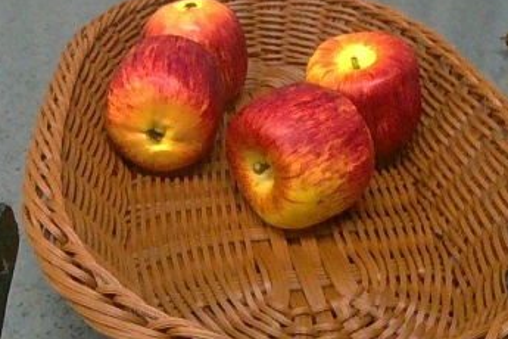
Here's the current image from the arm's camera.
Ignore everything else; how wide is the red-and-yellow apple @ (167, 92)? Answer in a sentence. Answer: Side to side, the width of the red-and-yellow apple @ (167, 92) is about 6.0 cm.
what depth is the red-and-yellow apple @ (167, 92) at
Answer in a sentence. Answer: Seen from the camera, the red-and-yellow apple @ (167, 92) lies at a depth of 29.8 cm.
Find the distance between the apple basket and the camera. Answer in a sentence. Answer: Looking through the camera, the apple basket is about 24.4 cm away.
